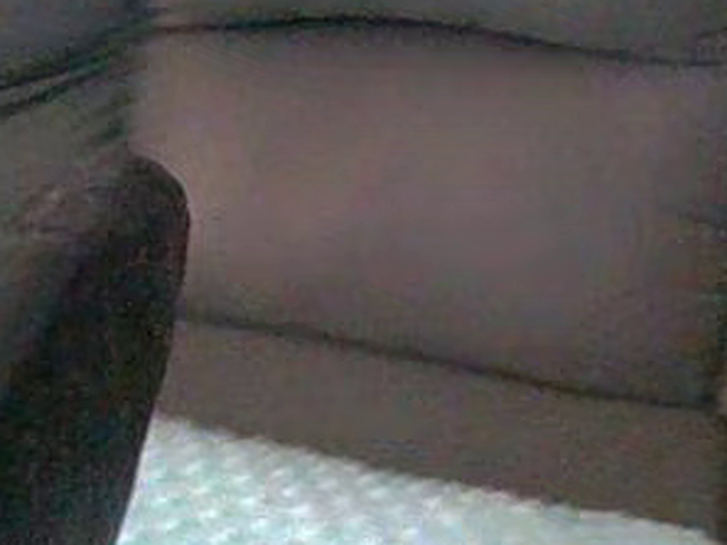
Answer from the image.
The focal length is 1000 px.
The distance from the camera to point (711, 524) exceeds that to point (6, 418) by 58 centimetres.
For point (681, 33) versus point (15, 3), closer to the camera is point (681, 33).
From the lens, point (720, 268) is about 72 centimetres away.
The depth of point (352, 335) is 80 centimetres.
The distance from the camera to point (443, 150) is 76 centimetres.
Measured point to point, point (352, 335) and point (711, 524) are 30 centimetres apart.
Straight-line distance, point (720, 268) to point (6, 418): 72 centimetres.
